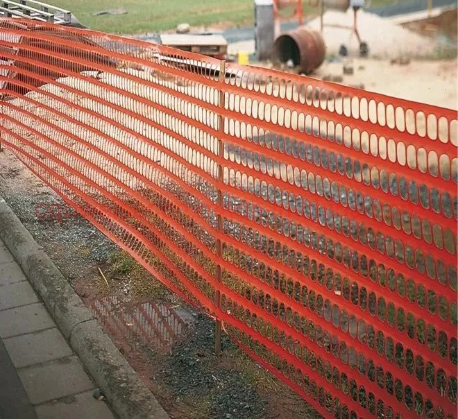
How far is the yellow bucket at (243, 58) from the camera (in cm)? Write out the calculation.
Opposite edges: (243, 51), (243, 64)
Real size: about 27.3 cm
Size in pixels = 64 - 51 = 13 px
Focal length: about 750 px
Distance = focal length * real size / size in pixels = 750 * 27.3 / 13 = 1575.0 cm
